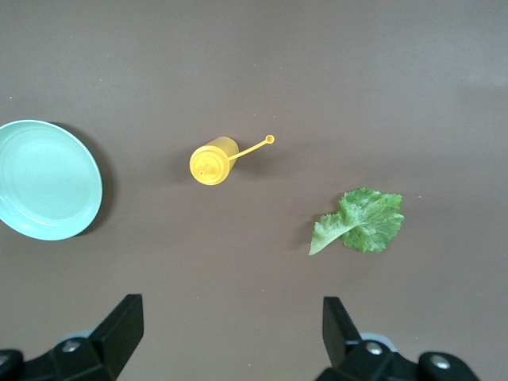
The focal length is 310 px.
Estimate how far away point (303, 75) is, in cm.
46.3
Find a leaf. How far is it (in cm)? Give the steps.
Position in the image: (367, 221)
Opposite edges: (318, 222), (403, 219)
Size in the image = sqrt((403 - 318)^2 + (222 - 219)^2) = 85 px
Actual size: about 14.3 cm
Depth = focal length * actual size / size in the image = 310 * 14.3 / 85 = 52.2 cm
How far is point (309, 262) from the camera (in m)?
0.543
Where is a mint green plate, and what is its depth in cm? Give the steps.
Position in the image: (50, 175)
Opposite edges: (51, 124), (51, 240)
Size in the image = 240 - 124 = 116 px
Actual size: about 19.3 cm
Depth = focal length * actual size / size in the image = 310 * 19.3 / 116 = 51.6 cm
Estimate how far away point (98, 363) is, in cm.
10.3
